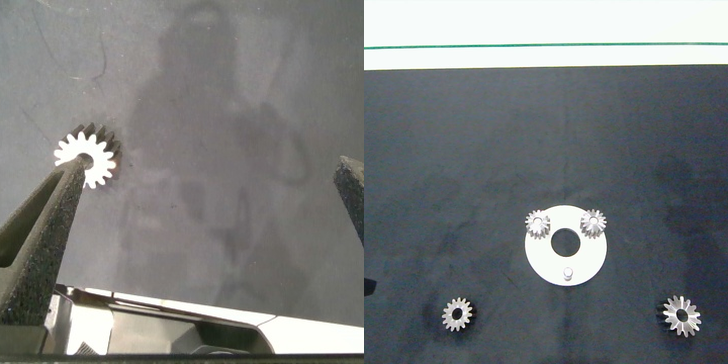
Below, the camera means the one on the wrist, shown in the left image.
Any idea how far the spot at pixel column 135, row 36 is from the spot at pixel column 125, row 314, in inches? ~13.8 in.
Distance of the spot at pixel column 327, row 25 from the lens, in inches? ~10.0 in.
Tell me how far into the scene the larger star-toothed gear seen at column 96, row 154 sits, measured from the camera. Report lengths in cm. ~27.1 cm.
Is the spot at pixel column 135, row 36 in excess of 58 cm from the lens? No.
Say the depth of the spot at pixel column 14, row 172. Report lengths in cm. ~31.3 cm.
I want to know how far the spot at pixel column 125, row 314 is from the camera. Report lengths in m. ~0.444 m.
